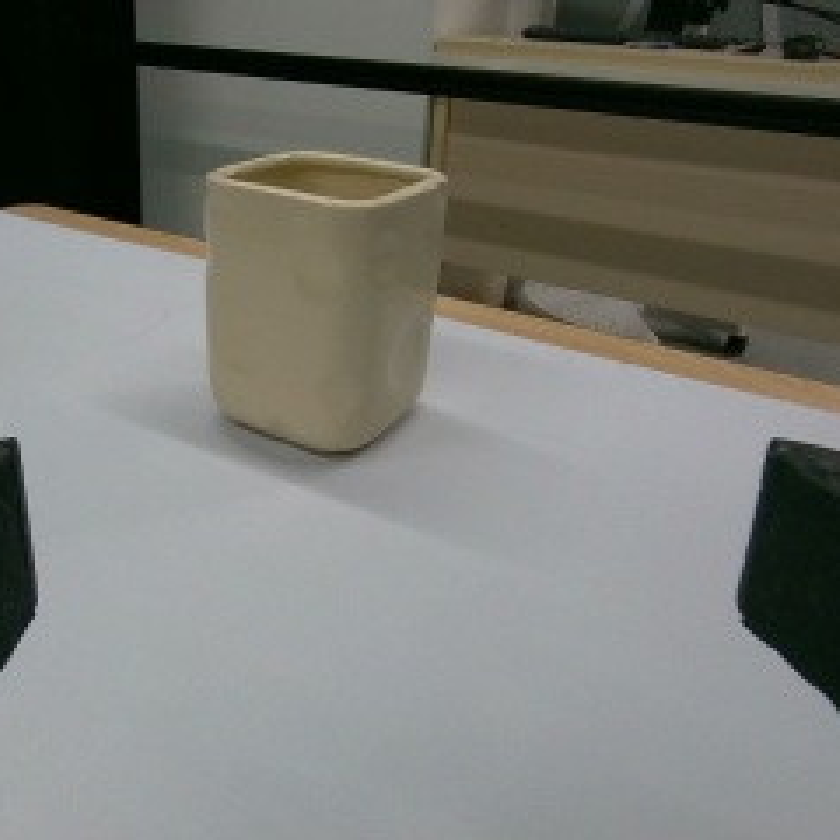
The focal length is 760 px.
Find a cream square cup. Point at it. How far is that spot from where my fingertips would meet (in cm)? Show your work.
Where the fingertips would meet: pixel (377, 463), depth ≈ 11.2 cm
Cream square cup: pixel (320, 218), depth ≈ 26.7 cm
Forward = object depth - fingertip depth = 26.7 - 11.2 = 15.5 cm
Right of the fingertips ≈ -0.8 cm
Down from the fingertips ≈ -7.7 cm
Distance = √(forward² + right² + down²) = √(15.5² + (-0.8)² + (-7.7)²) = 17.3 cm
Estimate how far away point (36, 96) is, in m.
1.48
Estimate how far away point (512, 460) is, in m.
0.32
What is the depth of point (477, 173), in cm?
146.4
